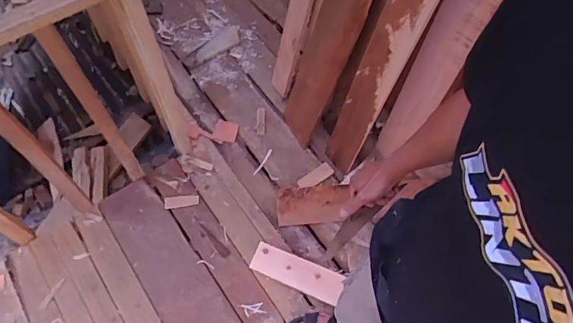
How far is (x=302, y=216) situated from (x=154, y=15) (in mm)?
1065

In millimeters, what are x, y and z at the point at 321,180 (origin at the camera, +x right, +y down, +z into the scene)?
(123, 67, 1486)

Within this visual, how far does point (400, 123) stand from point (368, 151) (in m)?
0.182

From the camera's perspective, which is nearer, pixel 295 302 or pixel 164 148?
pixel 295 302

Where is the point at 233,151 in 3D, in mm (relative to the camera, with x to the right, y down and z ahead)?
(-192, -37, 1557)

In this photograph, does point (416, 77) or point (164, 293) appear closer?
point (416, 77)

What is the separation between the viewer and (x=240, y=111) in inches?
63.74

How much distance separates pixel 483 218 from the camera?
0.299 m

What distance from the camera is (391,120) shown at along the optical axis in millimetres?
1361

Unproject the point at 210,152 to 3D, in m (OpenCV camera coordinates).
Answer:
(-0.274, -0.034, 1.539)

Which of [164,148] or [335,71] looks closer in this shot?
[335,71]

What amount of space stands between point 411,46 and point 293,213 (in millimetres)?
662

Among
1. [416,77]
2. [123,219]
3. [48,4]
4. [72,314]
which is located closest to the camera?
[48,4]

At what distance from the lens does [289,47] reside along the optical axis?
1.513 metres

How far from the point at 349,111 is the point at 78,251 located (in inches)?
38.24

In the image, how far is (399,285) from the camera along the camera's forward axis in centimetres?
46.5

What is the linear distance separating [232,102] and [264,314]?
2.569 ft

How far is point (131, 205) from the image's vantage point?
4.742 ft

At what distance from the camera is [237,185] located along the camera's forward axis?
1.493 metres

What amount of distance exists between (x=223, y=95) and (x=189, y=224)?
53.5 centimetres

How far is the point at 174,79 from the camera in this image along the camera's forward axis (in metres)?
1.651

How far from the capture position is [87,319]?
1288mm

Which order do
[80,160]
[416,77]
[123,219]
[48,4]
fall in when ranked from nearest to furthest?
1. [48,4]
2. [416,77]
3. [123,219]
4. [80,160]
